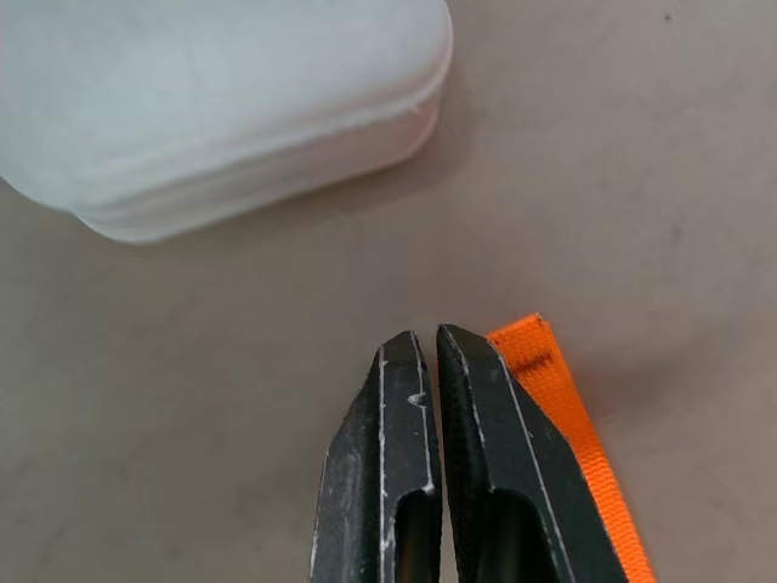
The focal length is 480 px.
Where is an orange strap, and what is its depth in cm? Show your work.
Location: (527, 345)
Edge pixels: (514, 324), (640, 541)
Span in the image = √((640 - 514)² + (541 - 324)²) = 251 px
True span ≈ 5.0 cm
Depth = focal length × true span / span in the image = 480 × 5.0 / 251 = 9.6 cm
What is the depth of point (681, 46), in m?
0.123
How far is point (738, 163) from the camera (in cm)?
11.7
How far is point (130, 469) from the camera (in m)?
0.096
